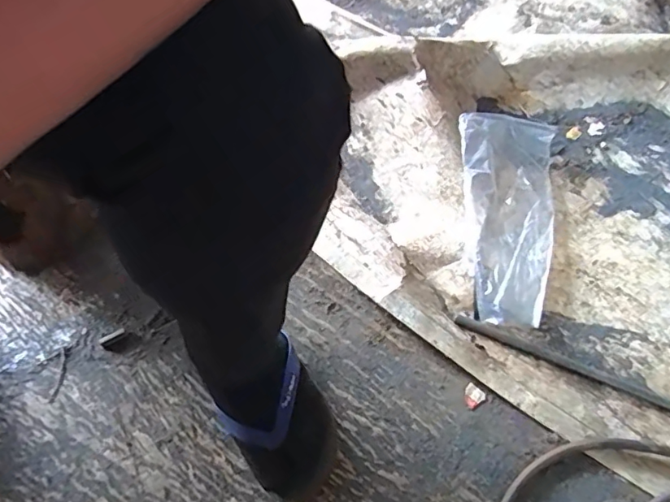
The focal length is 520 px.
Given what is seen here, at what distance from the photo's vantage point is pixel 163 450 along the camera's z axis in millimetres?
587

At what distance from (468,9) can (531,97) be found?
19.6cm

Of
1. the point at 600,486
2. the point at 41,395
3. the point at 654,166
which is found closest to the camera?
the point at 600,486

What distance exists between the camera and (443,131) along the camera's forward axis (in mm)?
700

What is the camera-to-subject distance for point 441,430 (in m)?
0.589

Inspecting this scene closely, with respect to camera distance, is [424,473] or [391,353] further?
[391,353]

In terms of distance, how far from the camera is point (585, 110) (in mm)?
769

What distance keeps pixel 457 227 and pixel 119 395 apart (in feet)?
1.513

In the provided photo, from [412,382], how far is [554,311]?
20.5 centimetres

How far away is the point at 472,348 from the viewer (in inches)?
24.57

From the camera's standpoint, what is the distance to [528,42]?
0.800 m

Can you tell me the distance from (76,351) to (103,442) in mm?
115

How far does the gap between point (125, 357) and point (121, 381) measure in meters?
0.028

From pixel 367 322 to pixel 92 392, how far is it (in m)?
0.332

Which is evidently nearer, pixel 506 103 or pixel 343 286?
pixel 343 286

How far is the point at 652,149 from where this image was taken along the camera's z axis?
2.415 feet

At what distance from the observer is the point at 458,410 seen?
59.8 cm

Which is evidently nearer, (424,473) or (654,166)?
(424,473)

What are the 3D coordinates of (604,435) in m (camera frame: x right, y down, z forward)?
(0.306, 0.210, 0.578)

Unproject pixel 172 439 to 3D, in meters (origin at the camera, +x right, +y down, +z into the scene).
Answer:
(-0.181, 0.212, 0.591)

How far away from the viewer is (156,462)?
581 mm

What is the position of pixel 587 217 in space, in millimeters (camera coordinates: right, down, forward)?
(345, -46, 697)

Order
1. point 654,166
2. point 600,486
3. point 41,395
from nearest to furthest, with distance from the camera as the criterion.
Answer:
point 600,486 → point 41,395 → point 654,166
